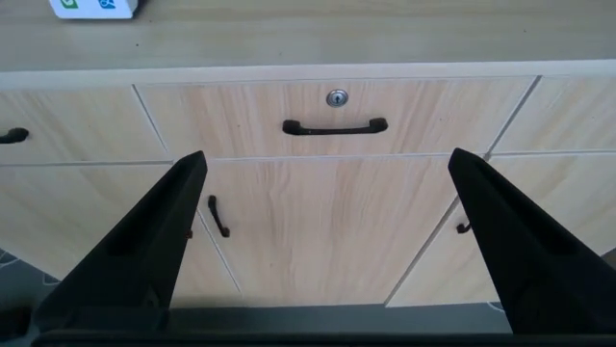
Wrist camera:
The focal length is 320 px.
What distance is pixel (528, 93) from the camera at? Use cm. 35.7 cm
Who's closer to the camera, pixel (586, 114) or pixel (371, 230)? pixel (586, 114)
Let me know how far beyond pixel (572, 37) pixel (446, 200) sits along the viewing direction. Use cm. 21.2 cm
From pixel (115, 180), how far is the black handle seen at (335, 131)? Use cm. 33.2 cm
Assess if the black handle seen at (335, 131) is at a larger distance from the camera than pixel (115, 180). nope
